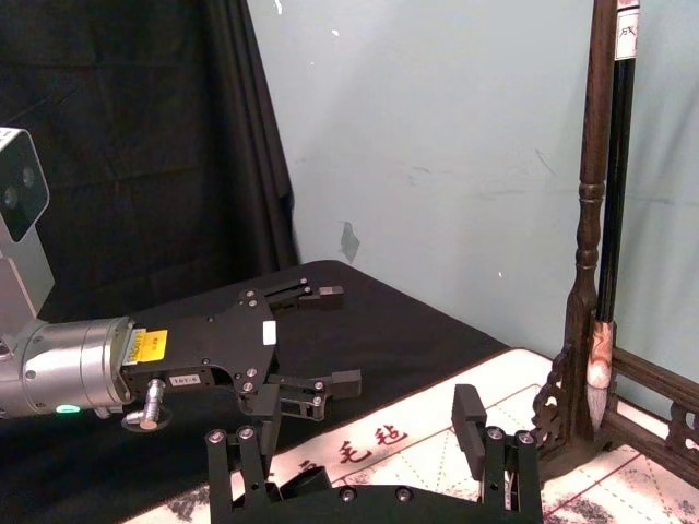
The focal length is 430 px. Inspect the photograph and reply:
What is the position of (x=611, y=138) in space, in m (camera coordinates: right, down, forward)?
(0.125, -0.059, 0.202)

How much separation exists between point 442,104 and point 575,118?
0.150 meters

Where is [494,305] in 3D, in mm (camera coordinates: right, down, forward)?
(160, 47, 467)

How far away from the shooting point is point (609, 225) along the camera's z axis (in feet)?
0.699

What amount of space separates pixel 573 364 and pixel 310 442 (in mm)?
213

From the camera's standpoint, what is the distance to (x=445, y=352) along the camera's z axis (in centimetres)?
45.6

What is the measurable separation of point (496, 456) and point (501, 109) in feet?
1.127

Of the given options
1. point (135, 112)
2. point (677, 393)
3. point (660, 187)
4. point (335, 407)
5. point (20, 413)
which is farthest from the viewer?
point (135, 112)

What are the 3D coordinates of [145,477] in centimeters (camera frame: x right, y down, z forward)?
(-16.2, 17.4, 34.3)

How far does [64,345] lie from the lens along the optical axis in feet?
0.834

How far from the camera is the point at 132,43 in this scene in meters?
0.716

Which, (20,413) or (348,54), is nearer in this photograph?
(20,413)

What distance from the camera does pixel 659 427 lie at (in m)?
0.313

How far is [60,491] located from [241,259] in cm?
59.8

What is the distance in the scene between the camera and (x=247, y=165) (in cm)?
82.1

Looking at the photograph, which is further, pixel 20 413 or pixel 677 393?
pixel 20 413

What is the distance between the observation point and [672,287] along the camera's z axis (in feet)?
1.011

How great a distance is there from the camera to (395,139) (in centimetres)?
53.8

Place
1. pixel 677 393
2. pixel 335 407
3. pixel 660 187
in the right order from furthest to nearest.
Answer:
pixel 335 407 → pixel 660 187 → pixel 677 393

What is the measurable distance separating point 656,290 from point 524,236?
0.120m

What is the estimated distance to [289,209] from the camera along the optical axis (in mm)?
898

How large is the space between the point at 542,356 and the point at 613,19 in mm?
312

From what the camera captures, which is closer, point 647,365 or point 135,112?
point 647,365
